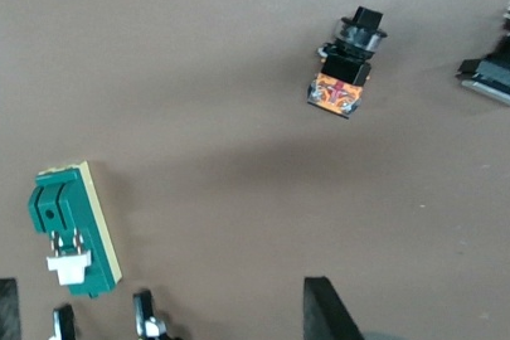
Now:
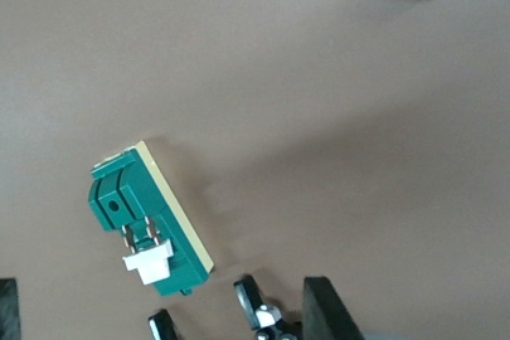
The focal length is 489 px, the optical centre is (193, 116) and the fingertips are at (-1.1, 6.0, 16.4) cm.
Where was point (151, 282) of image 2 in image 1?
[66, 284]
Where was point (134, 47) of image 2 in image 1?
[98, 83]
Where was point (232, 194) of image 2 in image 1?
[151, 222]
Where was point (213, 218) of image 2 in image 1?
[130, 239]
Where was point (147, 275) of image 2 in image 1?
[65, 277]
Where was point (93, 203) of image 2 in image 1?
[32, 207]
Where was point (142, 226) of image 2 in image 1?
[70, 235]
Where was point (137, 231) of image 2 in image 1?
[64, 237]
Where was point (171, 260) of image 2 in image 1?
[88, 268]
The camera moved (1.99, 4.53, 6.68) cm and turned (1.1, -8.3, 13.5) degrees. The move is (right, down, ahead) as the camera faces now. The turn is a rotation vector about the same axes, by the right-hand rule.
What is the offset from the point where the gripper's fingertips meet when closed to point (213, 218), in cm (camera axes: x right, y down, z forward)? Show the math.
Match in image 1: (130, 239)
Lens distortion: small
Without the rotation = (130, 239) rotated by (-1.1, 8.3, -13.5) degrees = (232, 252)
Shift in y = 252 - 218 = 34 px
Pixels from centre = 252 - 116 = 136 px
Depth = (focal length * move down - pixels from centre * move ahead) / shift = (489 * 4.53 - 136 * 6.68) / 34 = (2215.17 - 908.48) / 34 = 1306.69 / 34 = 38.4 cm
Right of the camera = (x - centre x) * depth / focal length = (213 - 193) * 38.4 / 489 = 1.6 cm
Down from the camera = (y - centre y) * depth / focal length = (218 - 116) * 38.4 / 489 = 8.0 cm
From the fingertips = (right, down, depth) - fingertips = (1.6, 8.0, 38.4) - (-1.1, 6.0, 16.4) = (2.7, 2.0, 22.0) cm
Between the fingers? no
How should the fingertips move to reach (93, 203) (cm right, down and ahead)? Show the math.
Match in image 1: (32, 207)
Lens distortion: small
Without the rotation = (32, 207) rotated by (-1.1, 8.3, -13.5) degrees = (132, 240)
Shift in x = 132 - 93 = 39 px
Pixels from centre = 132 - 193 = -61 px
Depth = (focal length * move right - pixels from centre * move ahead) / shift = (489 * 1.99 - (-61) * 6.68) / 39 = (973.11 - (-407.48)) / 39 = 1380.59 / 39 = 35.4 cm
Right of the camera = (x - centre x) * depth / focal length = (93 - 193) * 35.4 / 489 = -7.2 cm
Down from the camera = (y - centre y) * depth / focal length = (203 - 116) * 35.4 / 489 = 6.3 cm
From the fingertips = (right, down, depth) - fingertips = (-7.2, 6.3, 35.4) - (-1.1, 6.0, 16.4) = (-6.1, 0.3, 19.0) cm
Between the fingers? no
